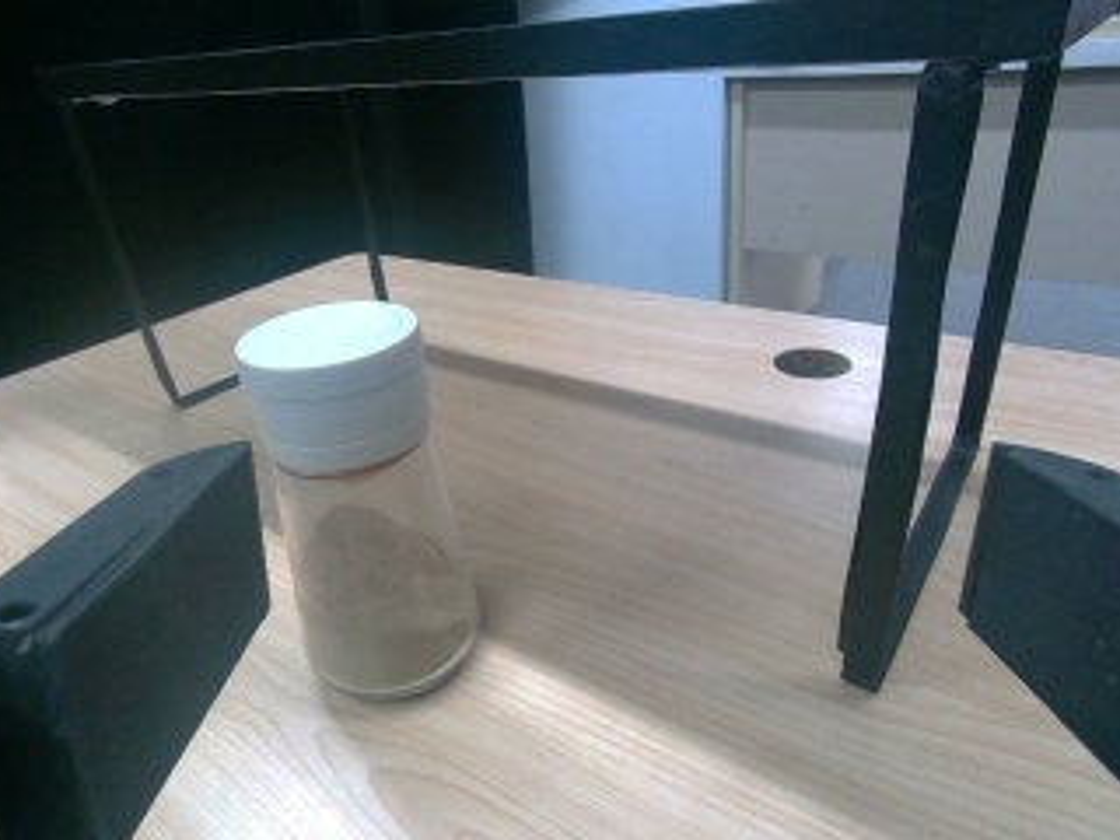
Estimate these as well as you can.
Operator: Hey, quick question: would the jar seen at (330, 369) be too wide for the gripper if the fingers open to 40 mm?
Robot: Yes.
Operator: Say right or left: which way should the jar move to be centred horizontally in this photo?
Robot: Right.
